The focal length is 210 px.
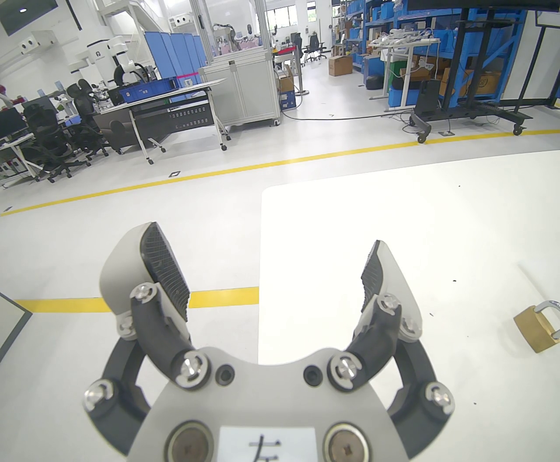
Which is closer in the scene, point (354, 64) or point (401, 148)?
point (401, 148)

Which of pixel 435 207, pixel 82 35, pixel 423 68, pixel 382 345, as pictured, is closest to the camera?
pixel 382 345

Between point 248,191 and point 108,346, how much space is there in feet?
4.46

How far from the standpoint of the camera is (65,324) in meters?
1.15

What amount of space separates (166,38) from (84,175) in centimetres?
314.6

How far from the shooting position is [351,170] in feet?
5.84

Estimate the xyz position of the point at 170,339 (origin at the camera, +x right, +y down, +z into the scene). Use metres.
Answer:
(-0.034, 0.037, 0.069)

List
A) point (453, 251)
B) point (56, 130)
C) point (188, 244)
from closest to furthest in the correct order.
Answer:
point (453, 251), point (188, 244), point (56, 130)

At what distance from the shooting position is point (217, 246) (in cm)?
138.8

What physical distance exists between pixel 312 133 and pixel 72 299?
2.66 m

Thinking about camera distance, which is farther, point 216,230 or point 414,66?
point 414,66

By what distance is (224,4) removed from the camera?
3374mm

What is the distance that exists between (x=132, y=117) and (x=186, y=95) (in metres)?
0.67

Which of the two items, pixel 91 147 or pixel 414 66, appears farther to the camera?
pixel 91 147

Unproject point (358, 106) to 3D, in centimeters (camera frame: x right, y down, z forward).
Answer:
(120.5, -174.2, 285.4)

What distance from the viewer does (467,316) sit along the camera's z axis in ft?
0.82

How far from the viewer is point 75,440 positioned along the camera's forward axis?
75.2 centimetres

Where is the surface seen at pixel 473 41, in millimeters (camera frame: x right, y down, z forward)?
(1797, -1696, 1604)

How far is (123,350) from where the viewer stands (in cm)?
7.4

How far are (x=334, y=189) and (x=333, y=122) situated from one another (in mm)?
2547

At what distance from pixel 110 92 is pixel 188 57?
2698mm

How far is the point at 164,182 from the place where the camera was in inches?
85.40

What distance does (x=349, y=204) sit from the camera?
0.43m
